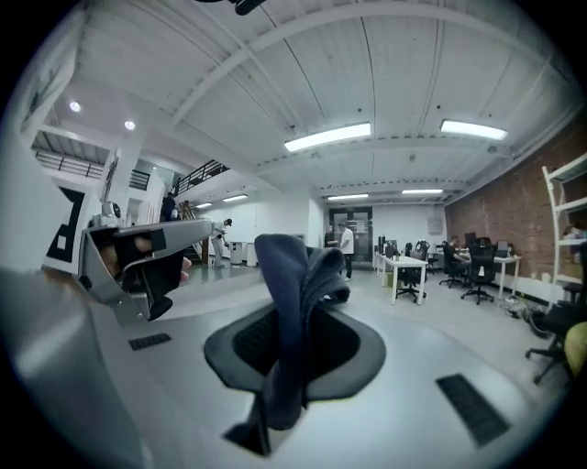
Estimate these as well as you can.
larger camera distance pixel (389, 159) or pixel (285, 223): pixel (285, 223)
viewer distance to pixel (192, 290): 1.8 meters
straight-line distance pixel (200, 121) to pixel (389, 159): 3.7 meters
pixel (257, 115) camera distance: 1.6 meters
